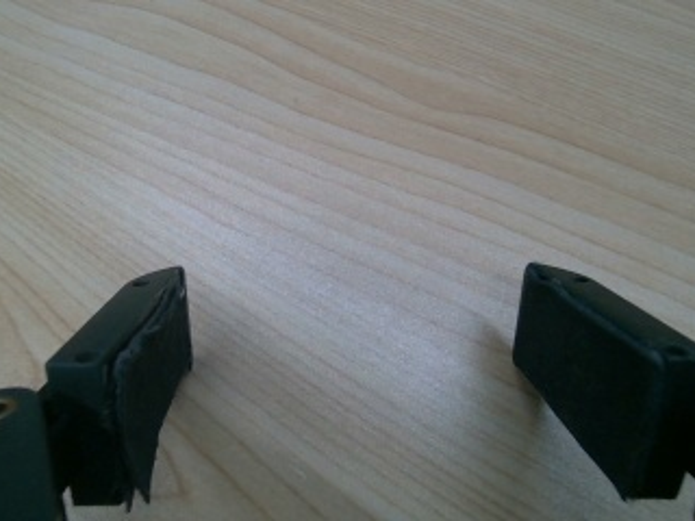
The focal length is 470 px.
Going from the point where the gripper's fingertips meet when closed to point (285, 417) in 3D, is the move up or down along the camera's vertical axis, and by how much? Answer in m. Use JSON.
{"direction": "down", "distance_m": 0.030}

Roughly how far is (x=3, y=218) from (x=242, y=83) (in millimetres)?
79

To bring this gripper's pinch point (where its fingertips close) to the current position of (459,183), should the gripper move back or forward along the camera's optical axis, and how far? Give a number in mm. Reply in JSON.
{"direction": "forward", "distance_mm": 22}

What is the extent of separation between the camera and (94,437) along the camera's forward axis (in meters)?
0.062

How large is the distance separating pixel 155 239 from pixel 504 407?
9.7 cm

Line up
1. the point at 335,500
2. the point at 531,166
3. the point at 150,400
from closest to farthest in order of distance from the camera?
the point at 150,400 → the point at 335,500 → the point at 531,166

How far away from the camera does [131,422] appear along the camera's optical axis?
0.065 metres

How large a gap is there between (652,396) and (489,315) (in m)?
0.057

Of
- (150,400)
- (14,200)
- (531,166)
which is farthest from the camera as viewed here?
(531,166)

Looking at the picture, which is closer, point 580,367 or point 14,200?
point 580,367

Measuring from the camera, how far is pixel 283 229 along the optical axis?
12.7cm

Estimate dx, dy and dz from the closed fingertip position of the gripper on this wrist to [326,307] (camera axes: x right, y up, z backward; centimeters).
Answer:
(-0.6, -0.5, -0.7)

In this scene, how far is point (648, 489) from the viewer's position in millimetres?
70

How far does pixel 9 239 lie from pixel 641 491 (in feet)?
0.480

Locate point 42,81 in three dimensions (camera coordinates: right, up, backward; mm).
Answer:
(-98, 58, -144)

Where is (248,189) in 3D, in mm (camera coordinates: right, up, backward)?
(-28, 20, -131)

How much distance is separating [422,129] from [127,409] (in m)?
0.113

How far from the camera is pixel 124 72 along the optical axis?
147 millimetres

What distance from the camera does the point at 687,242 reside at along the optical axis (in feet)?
0.446

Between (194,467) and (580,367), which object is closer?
(580,367)

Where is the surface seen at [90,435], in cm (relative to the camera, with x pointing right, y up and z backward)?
(-3.5, -2.4, -6.1)

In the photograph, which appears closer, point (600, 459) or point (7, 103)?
point (600, 459)

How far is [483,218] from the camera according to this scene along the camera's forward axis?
0.134 meters

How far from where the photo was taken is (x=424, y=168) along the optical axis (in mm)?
136

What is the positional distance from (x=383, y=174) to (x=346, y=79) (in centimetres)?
4.0

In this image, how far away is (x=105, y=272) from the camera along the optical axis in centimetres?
11.8

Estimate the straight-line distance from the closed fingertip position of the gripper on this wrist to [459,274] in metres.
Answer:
0.032
